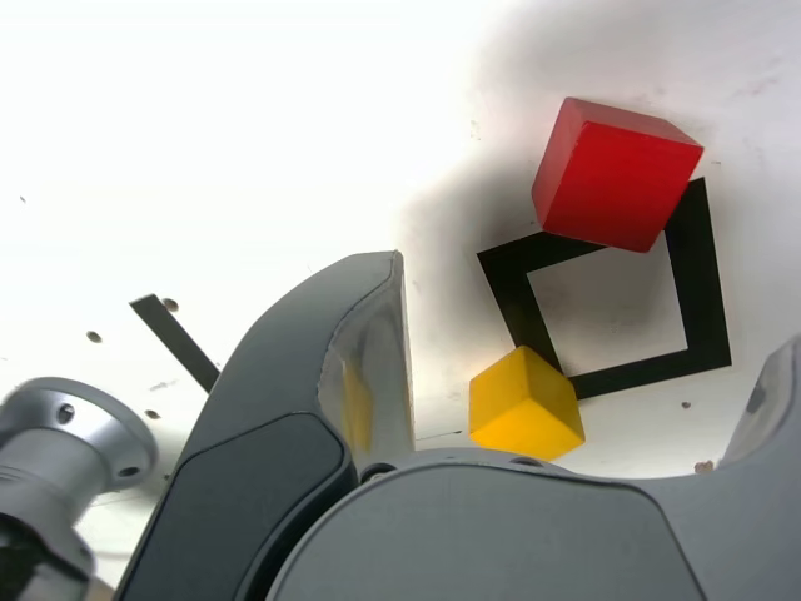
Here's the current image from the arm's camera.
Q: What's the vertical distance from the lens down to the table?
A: The camera is 207 millimeters above the table.
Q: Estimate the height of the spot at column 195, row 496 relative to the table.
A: The spot at column 195, row 496 is 171 millimeters above the table.
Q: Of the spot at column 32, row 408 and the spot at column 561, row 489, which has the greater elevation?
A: Of the spot at column 32, row 408 and the spot at column 561, row 489, the spot at column 561, row 489 is higher.
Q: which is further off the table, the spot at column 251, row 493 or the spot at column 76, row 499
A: The one that's higher is the spot at column 251, row 493.
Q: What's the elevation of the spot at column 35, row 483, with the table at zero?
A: The spot at column 35, row 483 is 59 millimeters above the table.
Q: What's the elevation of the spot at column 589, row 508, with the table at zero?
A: The spot at column 589, row 508 is 172 millimeters above the table.
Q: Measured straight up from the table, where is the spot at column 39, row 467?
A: Relative to the table, the height of the spot at column 39, row 467 is 50 millimeters.
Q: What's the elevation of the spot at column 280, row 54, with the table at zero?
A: Relative to the table, the height of the spot at column 280, row 54 is 0 millimeters.
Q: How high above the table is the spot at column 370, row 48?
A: Measured up from the table, the spot at column 370, row 48 is at 0 millimeters.
